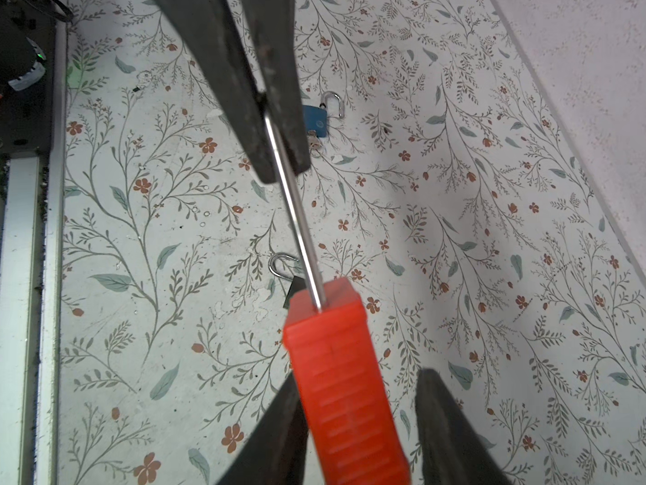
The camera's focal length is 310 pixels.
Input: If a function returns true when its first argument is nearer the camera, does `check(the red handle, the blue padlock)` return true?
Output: Yes
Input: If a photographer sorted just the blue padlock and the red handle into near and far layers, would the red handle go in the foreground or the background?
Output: The foreground
